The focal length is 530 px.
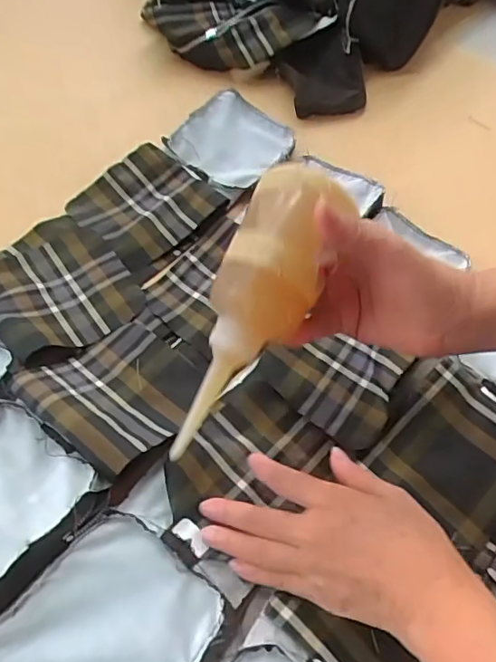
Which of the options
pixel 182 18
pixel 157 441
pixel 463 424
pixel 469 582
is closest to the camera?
pixel 469 582

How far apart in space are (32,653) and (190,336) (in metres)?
0.259

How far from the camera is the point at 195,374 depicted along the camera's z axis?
17.88 inches

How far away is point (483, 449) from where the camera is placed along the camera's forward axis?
44.3cm

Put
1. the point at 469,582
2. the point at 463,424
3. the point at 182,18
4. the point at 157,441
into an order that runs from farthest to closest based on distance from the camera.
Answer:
the point at 182,18 > the point at 463,424 > the point at 157,441 > the point at 469,582

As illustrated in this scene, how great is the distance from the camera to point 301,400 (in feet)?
1.467

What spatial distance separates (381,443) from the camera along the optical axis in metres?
0.444

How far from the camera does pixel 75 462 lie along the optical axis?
39.6 cm

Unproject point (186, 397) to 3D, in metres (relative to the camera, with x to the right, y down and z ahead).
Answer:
(-0.051, 0.055, 0.439)

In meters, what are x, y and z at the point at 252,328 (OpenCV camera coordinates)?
(0.003, -0.002, 0.297)

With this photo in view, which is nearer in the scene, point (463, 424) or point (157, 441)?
point (157, 441)

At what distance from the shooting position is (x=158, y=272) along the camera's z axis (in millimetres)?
516

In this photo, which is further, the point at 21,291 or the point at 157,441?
the point at 21,291

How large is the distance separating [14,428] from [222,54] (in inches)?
20.76

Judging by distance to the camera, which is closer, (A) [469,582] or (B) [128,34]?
(A) [469,582]

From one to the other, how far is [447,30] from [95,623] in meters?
0.866

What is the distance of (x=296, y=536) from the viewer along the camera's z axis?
1.146 ft

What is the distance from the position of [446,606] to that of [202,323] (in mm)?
292

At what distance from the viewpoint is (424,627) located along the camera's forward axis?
29.2 cm

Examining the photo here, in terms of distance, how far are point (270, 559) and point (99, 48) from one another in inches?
25.94

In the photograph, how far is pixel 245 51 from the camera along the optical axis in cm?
68.1

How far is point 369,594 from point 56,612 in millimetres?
203

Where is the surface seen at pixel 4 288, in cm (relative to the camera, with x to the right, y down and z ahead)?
(-21.5, -3.8, 46.9)
